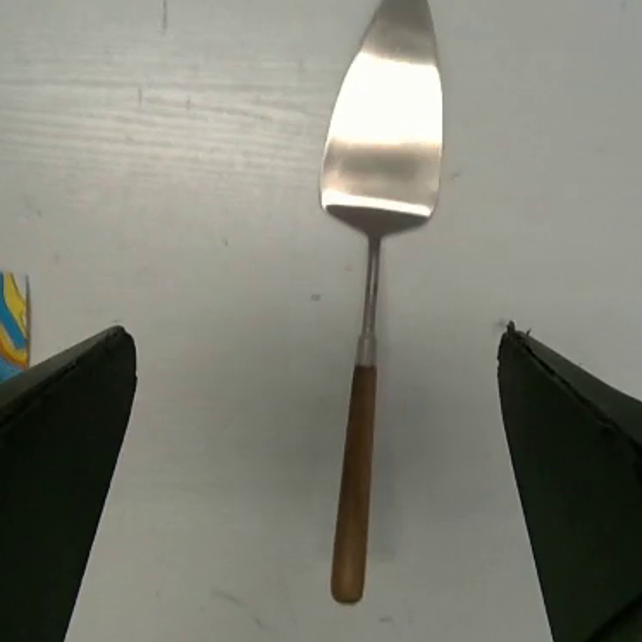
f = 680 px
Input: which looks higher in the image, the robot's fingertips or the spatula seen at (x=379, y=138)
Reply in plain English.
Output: The spatula seen at (x=379, y=138) is higher in the image.
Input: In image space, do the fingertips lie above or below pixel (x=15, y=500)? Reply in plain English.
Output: The fingertips appear above pixel (x=15, y=500) in the picture.
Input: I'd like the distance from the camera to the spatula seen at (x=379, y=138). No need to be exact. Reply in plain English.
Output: 0.34 m or so.
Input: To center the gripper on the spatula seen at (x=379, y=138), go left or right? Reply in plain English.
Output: I'm going with right.
